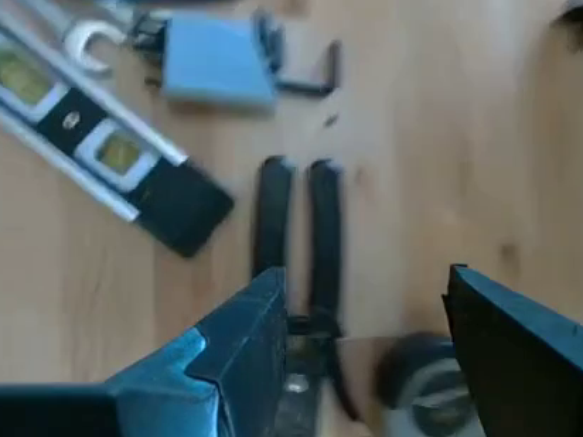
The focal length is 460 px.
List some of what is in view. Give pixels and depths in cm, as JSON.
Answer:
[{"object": "black pliers", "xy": [324, 239], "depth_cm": 23.9}]

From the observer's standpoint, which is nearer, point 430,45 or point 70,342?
point 70,342

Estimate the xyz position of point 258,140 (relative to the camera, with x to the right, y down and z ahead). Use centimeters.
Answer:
(-1.7, -4.2, 24.7)

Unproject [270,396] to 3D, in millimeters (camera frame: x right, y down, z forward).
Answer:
(-4, 33, 87)

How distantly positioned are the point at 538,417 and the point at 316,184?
0.608ft

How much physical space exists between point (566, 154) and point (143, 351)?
0.887 feet

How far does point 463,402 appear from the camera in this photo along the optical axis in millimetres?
219

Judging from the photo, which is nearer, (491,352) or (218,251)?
(491,352)

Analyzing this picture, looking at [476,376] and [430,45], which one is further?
[430,45]

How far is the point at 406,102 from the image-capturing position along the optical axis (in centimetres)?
26.1

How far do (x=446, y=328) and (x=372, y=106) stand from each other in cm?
13.3

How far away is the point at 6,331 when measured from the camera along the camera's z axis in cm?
22.3

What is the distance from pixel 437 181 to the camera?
260 mm

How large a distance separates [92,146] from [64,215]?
0.038 m

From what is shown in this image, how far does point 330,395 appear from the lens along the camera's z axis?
0.239m

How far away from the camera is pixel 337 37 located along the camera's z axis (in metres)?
0.258

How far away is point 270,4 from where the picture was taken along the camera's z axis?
253 millimetres

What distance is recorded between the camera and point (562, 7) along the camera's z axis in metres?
0.283
